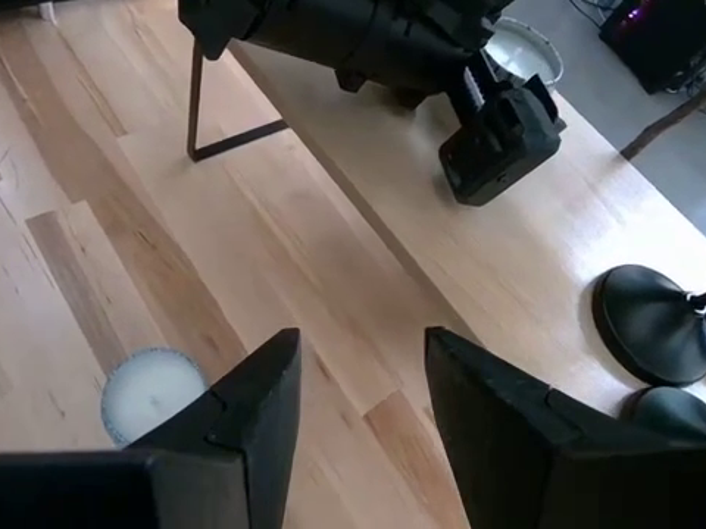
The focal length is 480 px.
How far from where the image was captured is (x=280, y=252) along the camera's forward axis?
0.390 metres

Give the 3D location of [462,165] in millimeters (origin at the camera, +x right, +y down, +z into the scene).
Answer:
(55, -51, 247)

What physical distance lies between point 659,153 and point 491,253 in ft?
8.172

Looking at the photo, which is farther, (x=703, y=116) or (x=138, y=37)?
(x=703, y=116)

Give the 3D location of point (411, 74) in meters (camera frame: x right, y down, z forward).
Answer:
(0.029, -0.097, 0.245)

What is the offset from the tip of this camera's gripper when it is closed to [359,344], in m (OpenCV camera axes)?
(0.000, 0.044, 0.263)

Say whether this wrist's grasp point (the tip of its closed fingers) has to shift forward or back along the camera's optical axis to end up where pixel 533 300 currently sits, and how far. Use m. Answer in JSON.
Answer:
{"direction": "forward", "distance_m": 0.141}

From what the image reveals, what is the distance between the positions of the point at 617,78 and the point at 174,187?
2.733m

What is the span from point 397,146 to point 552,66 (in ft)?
0.390

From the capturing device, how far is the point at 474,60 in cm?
25.3

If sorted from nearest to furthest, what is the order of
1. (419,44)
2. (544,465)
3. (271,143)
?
(544,465)
(419,44)
(271,143)

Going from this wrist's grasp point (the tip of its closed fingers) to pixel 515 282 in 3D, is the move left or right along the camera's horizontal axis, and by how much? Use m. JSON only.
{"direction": "right", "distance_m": 0.079}

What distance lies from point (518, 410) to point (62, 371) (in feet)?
1.026

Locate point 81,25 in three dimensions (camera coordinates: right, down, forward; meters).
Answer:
(-0.259, -0.228, 0.437)

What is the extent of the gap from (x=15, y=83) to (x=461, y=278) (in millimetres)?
401

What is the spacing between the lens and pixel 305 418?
33.2 cm

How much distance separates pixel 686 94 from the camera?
260.4cm

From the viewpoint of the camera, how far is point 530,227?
276 millimetres

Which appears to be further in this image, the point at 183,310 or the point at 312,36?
the point at 183,310

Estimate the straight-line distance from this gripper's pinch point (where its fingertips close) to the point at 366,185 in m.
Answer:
0.156

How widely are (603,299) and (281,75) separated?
215 mm

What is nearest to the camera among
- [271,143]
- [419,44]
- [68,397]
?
[419,44]

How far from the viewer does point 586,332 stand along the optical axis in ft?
0.826

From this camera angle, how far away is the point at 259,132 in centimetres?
44.3

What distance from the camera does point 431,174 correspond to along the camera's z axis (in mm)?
272

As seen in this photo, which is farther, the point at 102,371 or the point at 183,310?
the point at 183,310

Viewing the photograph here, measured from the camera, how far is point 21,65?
0.395m
